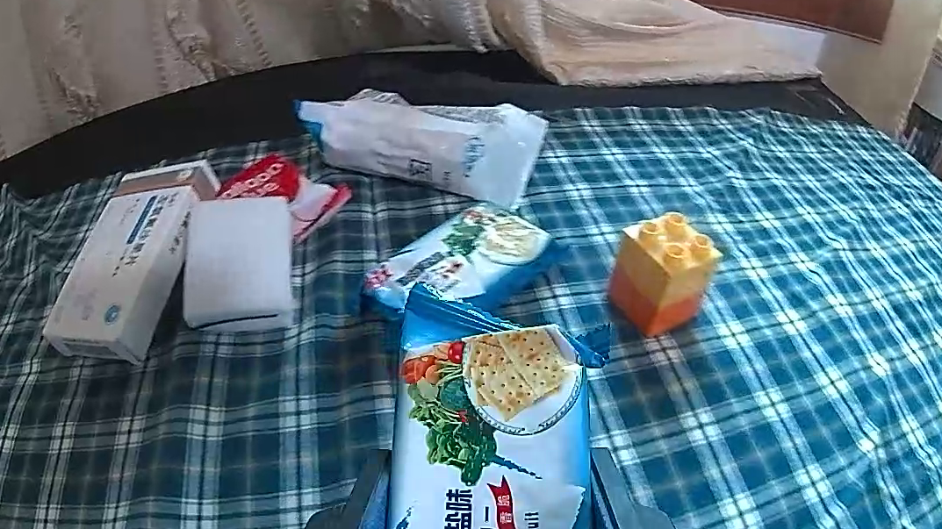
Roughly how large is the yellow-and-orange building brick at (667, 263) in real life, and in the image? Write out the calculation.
True size: about 5.0 cm
Edge pixels: (623, 316), (696, 230)
Size in the image = sqrt((696 - 623)^2 + (316 - 230)^2) = 113 px
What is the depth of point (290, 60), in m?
0.39
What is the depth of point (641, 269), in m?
0.22
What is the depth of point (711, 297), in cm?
25.0
